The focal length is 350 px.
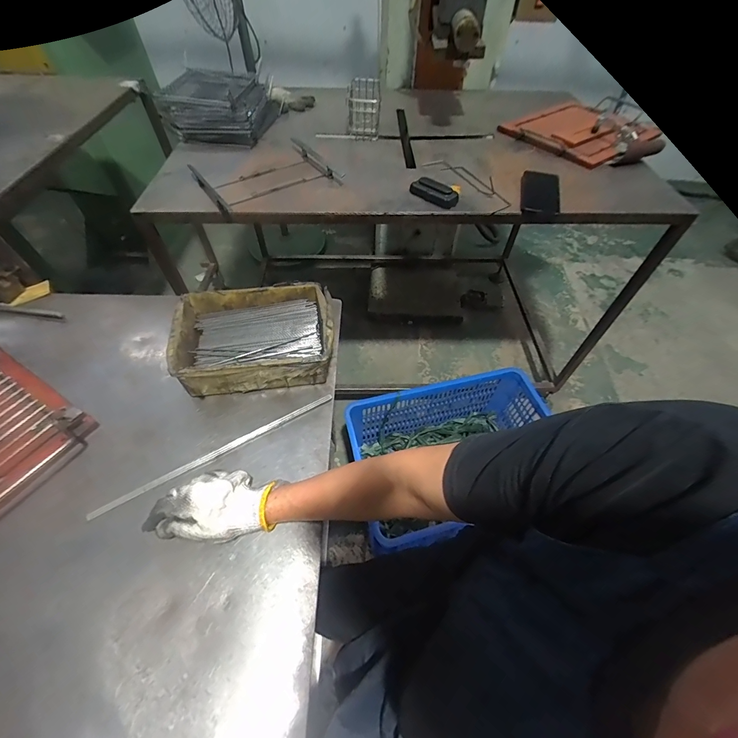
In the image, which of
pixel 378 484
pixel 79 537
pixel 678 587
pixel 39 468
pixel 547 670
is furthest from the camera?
pixel 39 468

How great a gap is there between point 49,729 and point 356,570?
0.390m

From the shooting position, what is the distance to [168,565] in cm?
43.6

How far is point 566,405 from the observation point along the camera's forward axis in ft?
4.403

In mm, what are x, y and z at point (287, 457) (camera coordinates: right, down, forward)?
(-123, 133, 534)

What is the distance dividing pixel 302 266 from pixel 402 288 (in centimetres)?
52.0

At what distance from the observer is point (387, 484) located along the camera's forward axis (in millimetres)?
383

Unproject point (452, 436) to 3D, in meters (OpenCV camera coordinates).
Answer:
(0.286, 0.231, 1.212)

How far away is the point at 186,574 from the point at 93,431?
268 mm

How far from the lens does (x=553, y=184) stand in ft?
2.701

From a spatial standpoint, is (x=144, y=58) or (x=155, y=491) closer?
(x=155, y=491)

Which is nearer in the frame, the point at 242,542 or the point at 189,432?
the point at 242,542

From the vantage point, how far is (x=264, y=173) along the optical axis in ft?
2.679

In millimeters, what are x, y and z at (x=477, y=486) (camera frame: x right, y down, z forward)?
(90, 97, 292)

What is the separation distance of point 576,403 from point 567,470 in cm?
130.1

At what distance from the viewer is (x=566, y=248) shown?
1821mm

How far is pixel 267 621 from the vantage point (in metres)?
0.414

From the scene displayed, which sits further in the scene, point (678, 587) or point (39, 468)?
point (39, 468)

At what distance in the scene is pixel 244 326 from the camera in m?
0.595

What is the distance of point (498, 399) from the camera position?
3.986 ft

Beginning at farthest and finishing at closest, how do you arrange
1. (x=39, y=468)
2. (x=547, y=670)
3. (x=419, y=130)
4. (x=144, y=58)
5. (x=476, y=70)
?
(x=144, y=58) > (x=476, y=70) > (x=419, y=130) > (x=39, y=468) > (x=547, y=670)

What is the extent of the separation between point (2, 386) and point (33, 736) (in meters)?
0.476

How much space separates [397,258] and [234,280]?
826mm
